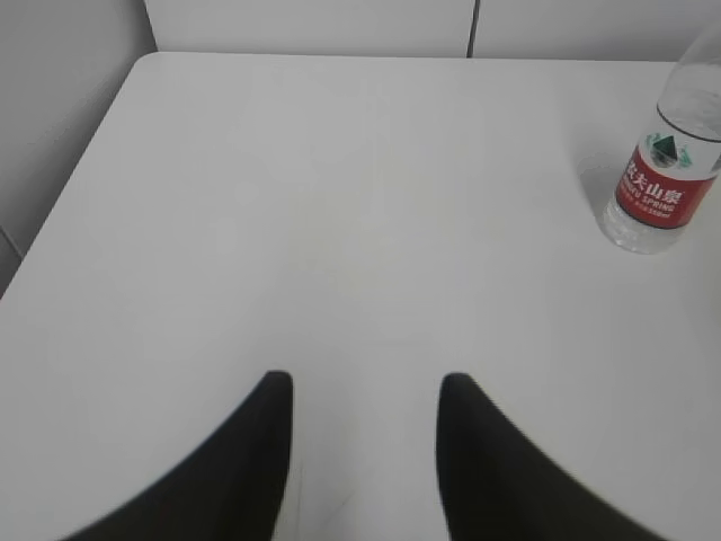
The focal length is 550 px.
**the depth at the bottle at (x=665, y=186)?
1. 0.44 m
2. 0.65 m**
1. 0.44 m

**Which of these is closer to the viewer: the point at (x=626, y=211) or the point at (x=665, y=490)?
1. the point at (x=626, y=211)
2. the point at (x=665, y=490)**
2. the point at (x=665, y=490)

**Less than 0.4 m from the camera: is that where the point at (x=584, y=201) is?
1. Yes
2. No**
2. No

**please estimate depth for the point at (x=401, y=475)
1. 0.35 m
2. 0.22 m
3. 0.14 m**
1. 0.35 m

